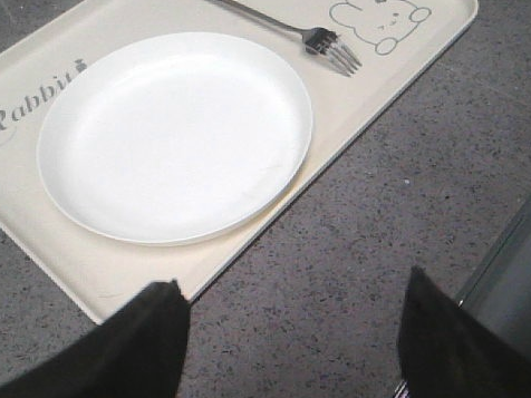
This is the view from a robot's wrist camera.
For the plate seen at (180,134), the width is 18.3 centimeters.
